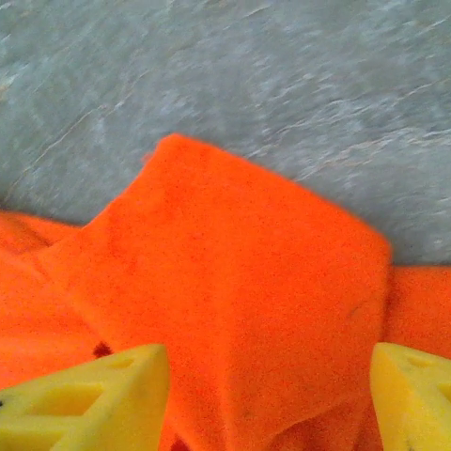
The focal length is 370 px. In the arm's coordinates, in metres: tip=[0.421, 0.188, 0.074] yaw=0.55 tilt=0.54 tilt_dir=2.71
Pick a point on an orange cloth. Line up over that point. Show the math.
Orange cloth: pixel (269, 291)
Where the gripper would land: (302, 322)
Gap right in the image ≈ -0.013 m
Gap up in the image ≈ 0.009 m
Image right, in the arm's axes = (cos(yaw), sin(yaw)) = (cos(0.55), sin(0.55)) = (0.853, 0.523)
Image up, in the arm's axes = (-sin(yaw), cos(yaw)) = (-0.523, 0.853)
Move = gap right · image right + gap up · image up = -0.013 · (0.853, 0.523) + 0.009 · (-0.523, 0.853) = (-0.016, 0.001) m
Target = tip + move = (0.421, 0.188) + (-0.016, 0.001) = (0.405, 0.189) m
Length of the move = √((-0.016)² + 0.001²) = 0.016 m
Lined up already (within 0.02 m)? 0.016 < 0.02, so yes
